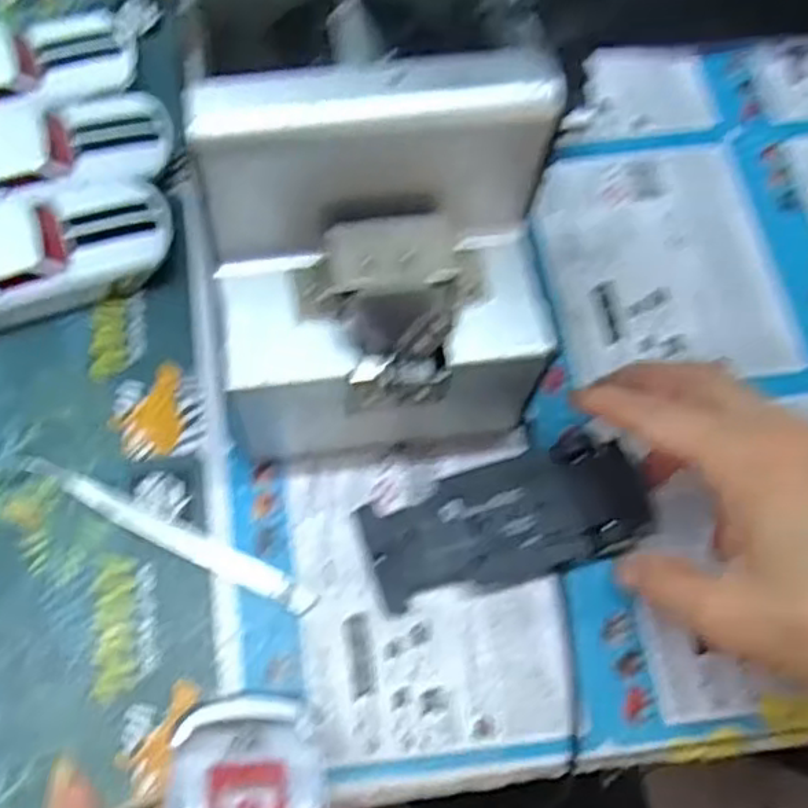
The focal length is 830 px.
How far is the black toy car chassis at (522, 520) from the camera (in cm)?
35.5
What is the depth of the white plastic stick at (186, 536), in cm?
36.1
